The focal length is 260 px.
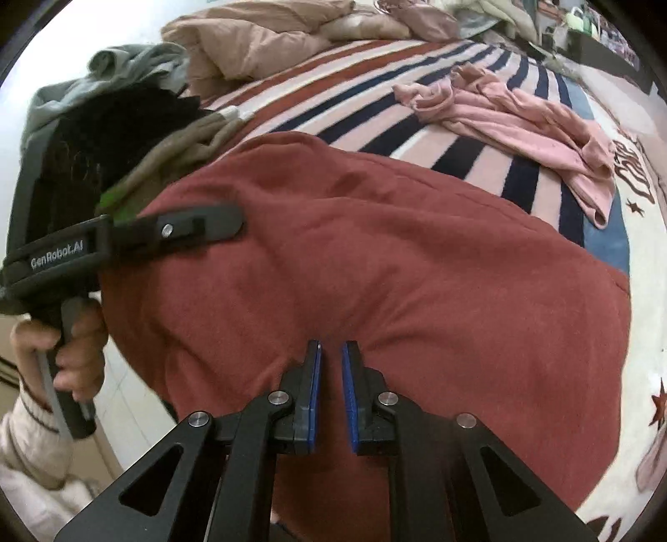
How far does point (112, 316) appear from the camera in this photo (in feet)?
0.392

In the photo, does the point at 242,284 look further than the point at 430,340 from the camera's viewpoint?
Yes

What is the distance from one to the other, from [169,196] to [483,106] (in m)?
0.326

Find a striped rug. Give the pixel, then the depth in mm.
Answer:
(462, 157), 200 mm

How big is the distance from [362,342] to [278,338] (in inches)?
1.53

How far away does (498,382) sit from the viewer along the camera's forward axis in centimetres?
9.0

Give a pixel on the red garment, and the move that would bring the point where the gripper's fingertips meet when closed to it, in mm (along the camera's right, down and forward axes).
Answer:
(375,259), offset (23, -49, -4)

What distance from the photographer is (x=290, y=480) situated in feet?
0.276

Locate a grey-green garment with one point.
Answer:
(124, 62)

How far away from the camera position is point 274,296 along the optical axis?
4.92 inches

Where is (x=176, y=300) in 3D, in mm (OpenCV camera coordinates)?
(-84, 9, 125)

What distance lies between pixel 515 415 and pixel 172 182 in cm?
39.7

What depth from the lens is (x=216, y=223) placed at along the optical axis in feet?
0.422

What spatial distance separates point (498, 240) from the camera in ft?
0.388

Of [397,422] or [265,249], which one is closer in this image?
[397,422]

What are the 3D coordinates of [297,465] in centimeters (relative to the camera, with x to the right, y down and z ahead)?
(-1.3, 7.6, 8.7)

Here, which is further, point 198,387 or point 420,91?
point 420,91

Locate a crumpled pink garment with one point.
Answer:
(520, 121)

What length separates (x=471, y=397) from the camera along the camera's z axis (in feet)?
0.295

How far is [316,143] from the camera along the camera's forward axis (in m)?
0.170

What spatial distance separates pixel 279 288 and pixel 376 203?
75mm
